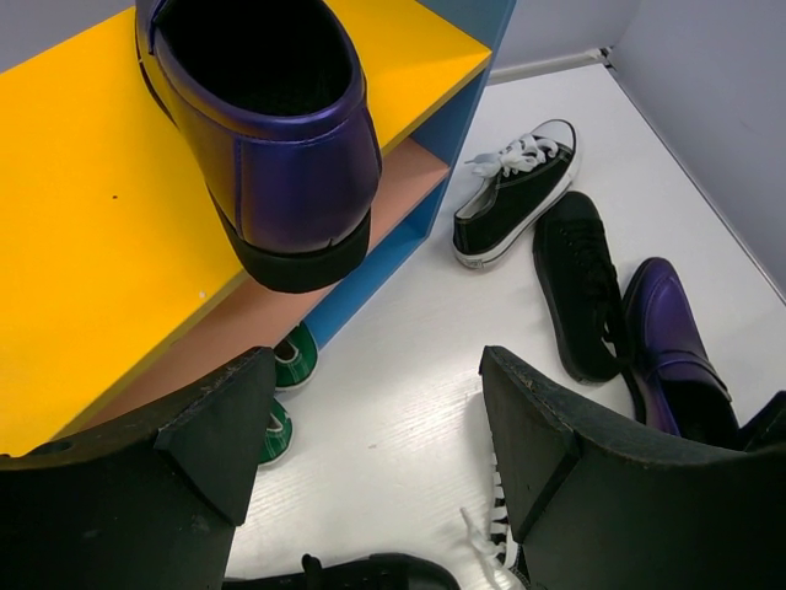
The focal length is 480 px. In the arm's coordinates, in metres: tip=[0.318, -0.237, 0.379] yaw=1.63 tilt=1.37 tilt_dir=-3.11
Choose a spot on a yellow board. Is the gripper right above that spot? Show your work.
Yellow board: pixel (116, 252)
Going straight down, the gripper lands at: (340, 489)
Gap right in the picture ≈ -0.130 m
Gap up in the picture ≈ 0.084 m
Picture right, in the arm's axes = (cos(yaw), sin(yaw)) = (cos(1.63), sin(1.63)) = (-0.059, 0.998)
Picture up, in the arm's axes = (-sin(yaw), cos(yaw)) = (-0.998, -0.059)
Move = gap right × picture right + gap up × picture up = -0.130 × (-0.059, 0.998) + 0.084 × (-0.998, -0.059) = (-0.076, -0.135) m
Target = tip + move = (0.318, -0.237) + (-0.076, -0.135) = (0.242, -0.372) m
Distance to move = √((-0.076)² + (-0.135)²) = 0.155 m
Lined up (within 0.02 m)? 0.155 ≥ 0.02, so no
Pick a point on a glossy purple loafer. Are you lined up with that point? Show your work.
Glossy purple loafer: pixel (258, 80)
Going straight down, the gripper lands at: (340, 489)
Gap right in the picture ≈ -0.064 m
Gap up in the picture ≈ 0.180 m
Picture right, in the arm's axes = (cos(yaw), sin(yaw)) = (cos(1.63), sin(1.63)) = (-0.059, 0.998)
Picture up, in the arm's axes = (-sin(yaw), cos(yaw)) = (-0.998, -0.059)
Move = gap right × picture right + gap up × picture up = -0.064 × (-0.059, 0.998) + 0.180 × (-0.998, -0.059) = (-0.176, -0.074) m
Target = tip + move = (0.318, -0.237) + (-0.176, -0.074) = (0.142, -0.311) m
Distance to move = √((-0.176)² + (-0.074)²) = 0.191 m
Lined up (within 0.02 m)? 0.191 ≥ 0.02, so no
